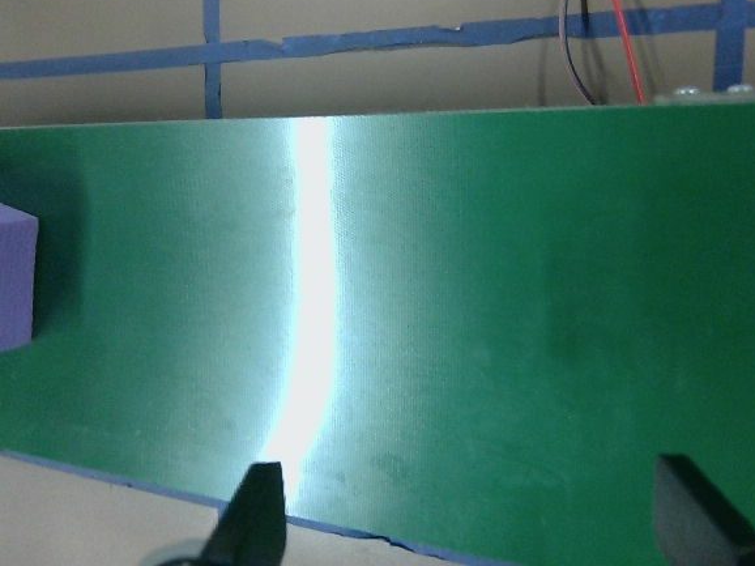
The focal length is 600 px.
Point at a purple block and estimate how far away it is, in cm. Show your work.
Pixel: (18, 226)
Endpoints: (18, 211), (18, 345)
Apparent size = 345 − 211 = 134 px
True size ≈ 6.1 cm
Depth = focal length × true size / apparent size = 600 × 6.1 / 134 = 27.3 cm
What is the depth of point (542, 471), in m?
0.20
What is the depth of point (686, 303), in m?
0.18
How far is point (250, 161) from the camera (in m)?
0.23
